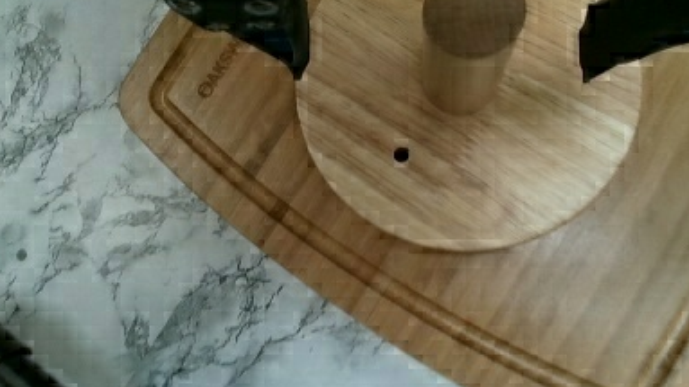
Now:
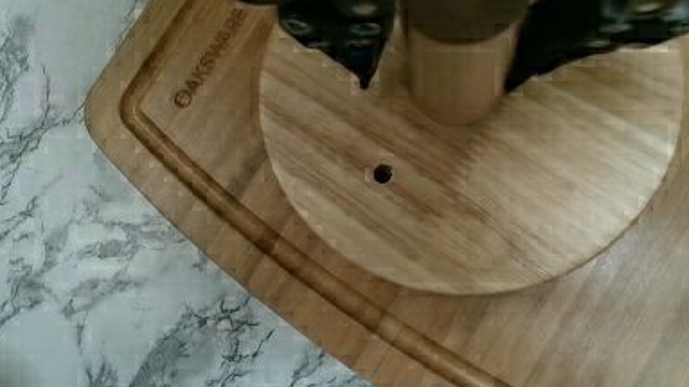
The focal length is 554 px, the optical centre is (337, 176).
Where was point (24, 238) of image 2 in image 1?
[62, 209]
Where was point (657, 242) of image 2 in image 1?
[596, 212]
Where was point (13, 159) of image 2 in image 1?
[50, 139]
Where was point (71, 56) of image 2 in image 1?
[100, 49]
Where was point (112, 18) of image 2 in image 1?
[137, 16]
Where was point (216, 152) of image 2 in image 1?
[234, 136]
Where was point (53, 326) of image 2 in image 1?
[91, 285]
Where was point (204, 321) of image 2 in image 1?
[224, 278]
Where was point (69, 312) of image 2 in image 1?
[105, 272]
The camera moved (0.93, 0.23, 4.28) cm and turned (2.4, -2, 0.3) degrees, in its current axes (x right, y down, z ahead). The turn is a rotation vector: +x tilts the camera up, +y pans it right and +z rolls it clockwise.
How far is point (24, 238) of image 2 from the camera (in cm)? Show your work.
In image 1: (62, 209)
Lens distortion: small
Corrected for the turn = (62, 209) rotated by (-2.4, 2, -0.3) degrees = (85, 233)
Parallax in x = 85 - 24 = 61 px
Pixels from centre = 85 - 337 = -252 px
Depth = (focal length · move right - pixels from centre · move ahead) / parallax = (554 · 0.93 - (-252) · 4.28) / 61 = (515.22 - (-1078.56)) / 61 = 1593.78 / 61 = 26.1 cm
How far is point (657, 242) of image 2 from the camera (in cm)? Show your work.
In image 1: (596, 212)
Lens distortion: small
Corrected for the turn = (596, 212) rotated by (-2.4, 2, -0.3) degrees = (621, 235)
Parallax in x = 621 - 657 = -36 px
Pixels from centre = 621 - 337 = 284 px
Depth = (focal length · move right - pixels from centre · move ahead) / parallax = (554 · 0.93 - 284 · 4.28) / (-36) = (515.22 - 1215.52) / (-36) = -700.3 / (-36) = 19.5 cm
